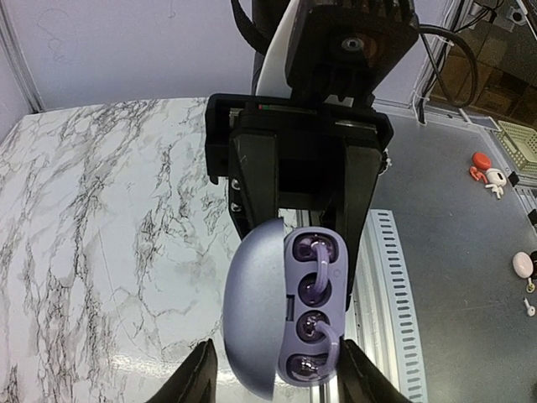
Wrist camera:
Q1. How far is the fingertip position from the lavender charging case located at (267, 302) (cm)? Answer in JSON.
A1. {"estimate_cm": 2.8}

